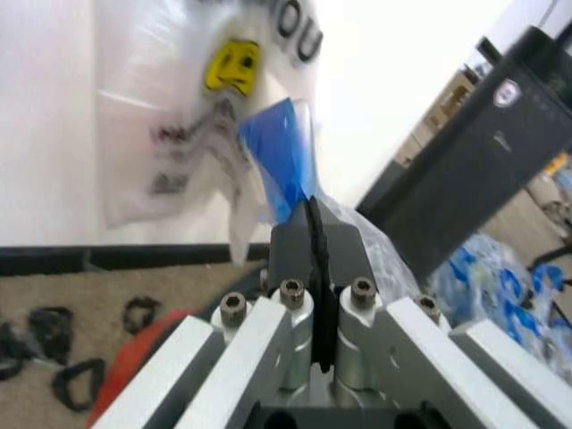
Prompt: Can you measure the surface at (214, 256) to the surface at (176, 117)?
(A) 0.343 m
(B) 0.778 m
(C) 0.517 m
Response: (A) 0.343 m

Prompt: the depth at the surface at (510, 290)?
(A) 1.036 m
(B) 1.964 m
(C) 3.724 m
(D) 7.059 m
Response: (A) 1.036 m

Prompt: the surface at (176, 117) vs the surface at (355, 37), which is further away
(A) the surface at (355, 37)
(B) the surface at (176, 117)
Response: (A) the surface at (355, 37)

Prompt: Quick one: the surface at (214, 256) or the surface at (59, 252), which is farther out from the camera?
(A) the surface at (59, 252)
(B) the surface at (214, 256)
Response: (B) the surface at (214, 256)

